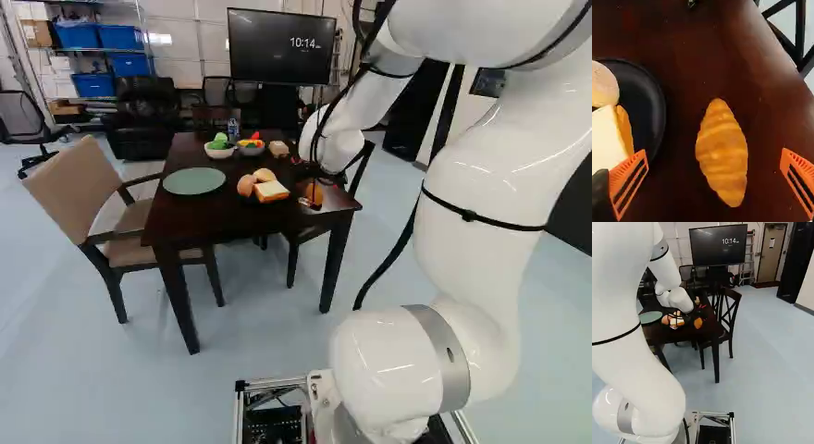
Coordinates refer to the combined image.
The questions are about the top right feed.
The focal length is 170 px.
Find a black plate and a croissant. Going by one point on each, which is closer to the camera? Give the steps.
Black plate: at (648, 102), depth ≈ 28.1 cm
Croissant: at (721, 151), depth ≈ 20.5 cm
Depths: 20.5 < 28.1
Closer: croissant
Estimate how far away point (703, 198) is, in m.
0.227
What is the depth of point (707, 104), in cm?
28.0
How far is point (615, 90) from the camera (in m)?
0.262
